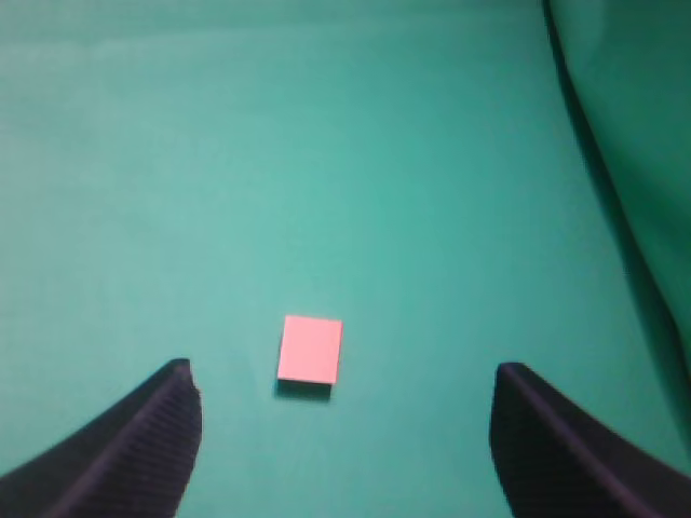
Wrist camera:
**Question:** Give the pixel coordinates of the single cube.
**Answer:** x=310, y=350

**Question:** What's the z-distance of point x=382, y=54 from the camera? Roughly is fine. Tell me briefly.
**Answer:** Depth: 33 centimeters.

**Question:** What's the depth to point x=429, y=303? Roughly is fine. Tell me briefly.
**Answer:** About 30 centimeters.

